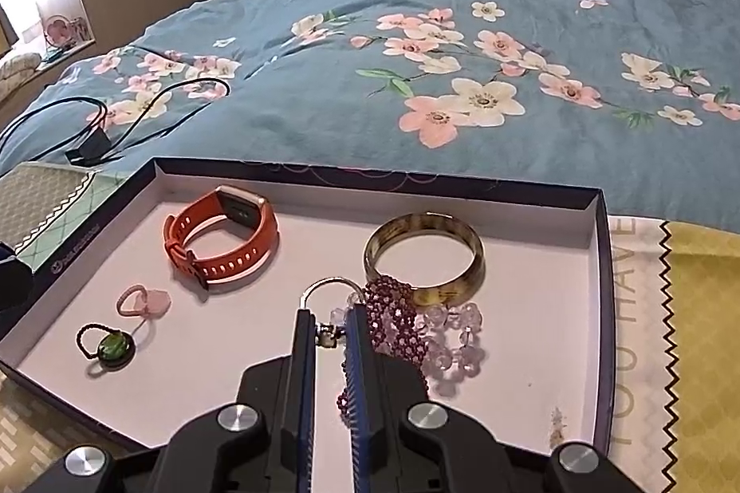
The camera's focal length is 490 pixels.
**Judging by the image, how wide do you think the orange watch at pixel (242, 207) is?
A: 3.0 centimetres B: 6.5 centimetres C: 1.4 centimetres D: 14.2 centimetres**
B

**How far does the orange watch at pixel (242, 207) lie from the point of view of this shot?
A: 47.2 centimetres B: 28.8 centimetres C: 17.6 centimetres D: 10.8 centimetres**
B

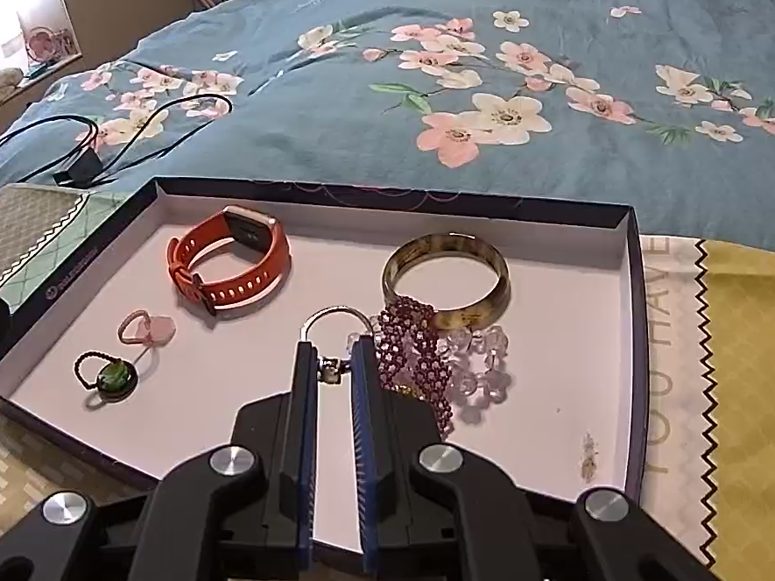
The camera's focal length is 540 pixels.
**How far does the orange watch at pixel (241, 225) lie from the point of view of this shot?
A: 30.3 centimetres B: 21.6 centimetres C: 15.4 centimetres D: 11.0 centimetres**
A

